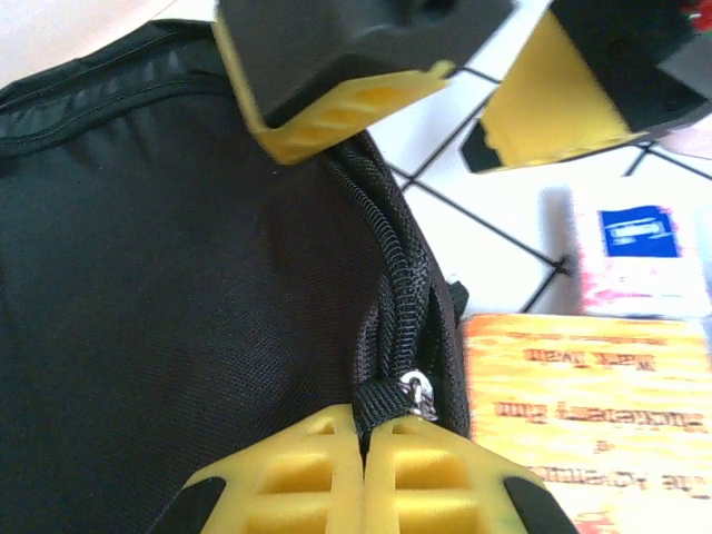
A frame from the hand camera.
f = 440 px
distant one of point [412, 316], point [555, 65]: point [555, 65]
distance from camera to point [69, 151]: 280 mm
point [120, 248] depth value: 245 mm
